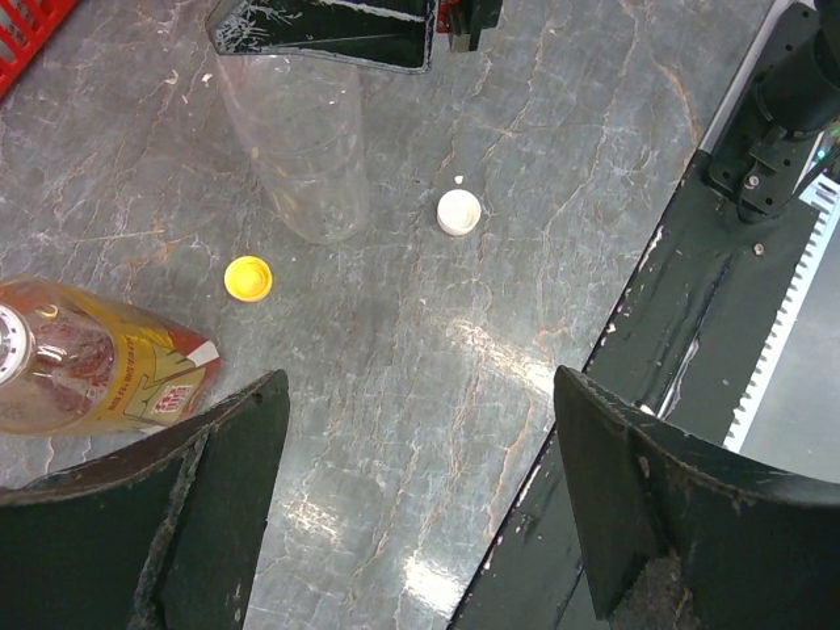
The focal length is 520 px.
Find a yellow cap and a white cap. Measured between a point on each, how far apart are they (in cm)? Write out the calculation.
Yellow cap: pixel (248, 278), depth ~ 35.1 cm
White cap: pixel (461, 213), depth ~ 37.3 cm
Difference in the image plane ~ 15.5 cm
Depth difference = 37.3 - 35.1 = 2.2 cm
Total distance = sqrt(difference in the image plane**2 + depth difference**2) = sqrt(15.5**2 + 2.2**2) = 15.7 cm
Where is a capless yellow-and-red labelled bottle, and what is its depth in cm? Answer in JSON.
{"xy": [80, 373], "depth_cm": 19.9}
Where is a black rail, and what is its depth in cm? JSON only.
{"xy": [683, 302], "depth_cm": 39.0}
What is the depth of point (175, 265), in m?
0.35
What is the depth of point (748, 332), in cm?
38.9
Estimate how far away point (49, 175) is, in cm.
35.5
